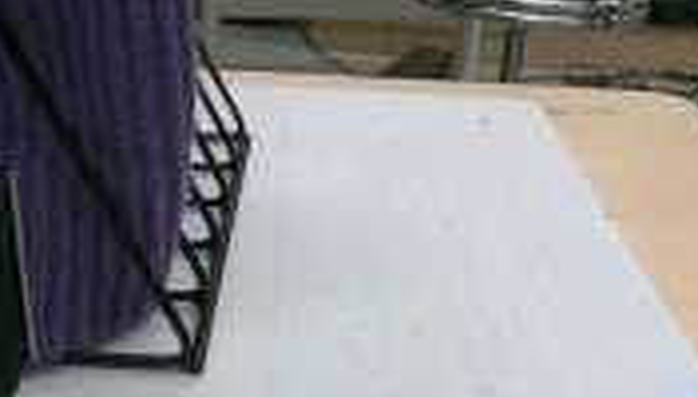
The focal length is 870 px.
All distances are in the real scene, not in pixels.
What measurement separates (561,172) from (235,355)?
18.4cm

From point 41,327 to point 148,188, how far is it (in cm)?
4.7

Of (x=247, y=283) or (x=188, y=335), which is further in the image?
(x=247, y=283)

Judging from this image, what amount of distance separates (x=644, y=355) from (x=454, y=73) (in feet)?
5.912

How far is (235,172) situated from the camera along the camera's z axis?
13.33 inches

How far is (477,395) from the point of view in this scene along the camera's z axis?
23.2cm

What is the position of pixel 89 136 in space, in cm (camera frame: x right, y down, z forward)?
(-6.4, -1.5, 20.8)

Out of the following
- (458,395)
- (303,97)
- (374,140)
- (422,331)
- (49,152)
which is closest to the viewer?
(49,152)

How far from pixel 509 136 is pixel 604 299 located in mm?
136

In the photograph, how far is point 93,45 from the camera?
19.6 centimetres

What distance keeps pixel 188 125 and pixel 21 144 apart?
42 millimetres

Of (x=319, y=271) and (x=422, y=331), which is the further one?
(x=319, y=271)

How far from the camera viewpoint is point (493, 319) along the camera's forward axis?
0.264 m

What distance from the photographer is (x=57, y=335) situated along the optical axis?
0.221 metres

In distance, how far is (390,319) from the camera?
0.854ft

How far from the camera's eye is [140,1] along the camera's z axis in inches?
7.48

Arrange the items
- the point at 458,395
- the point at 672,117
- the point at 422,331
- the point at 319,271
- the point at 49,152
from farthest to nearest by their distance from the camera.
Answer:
the point at 672,117 > the point at 319,271 > the point at 422,331 > the point at 458,395 > the point at 49,152

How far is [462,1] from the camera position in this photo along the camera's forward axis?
1.053 metres

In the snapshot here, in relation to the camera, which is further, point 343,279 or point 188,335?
point 343,279

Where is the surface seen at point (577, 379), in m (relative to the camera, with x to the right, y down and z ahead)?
(0.062, 0.049, 0.241)

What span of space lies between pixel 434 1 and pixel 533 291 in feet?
2.785

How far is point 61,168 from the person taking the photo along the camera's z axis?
0.687ft

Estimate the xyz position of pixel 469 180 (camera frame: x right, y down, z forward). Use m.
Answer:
(0.048, -0.007, 0.353)
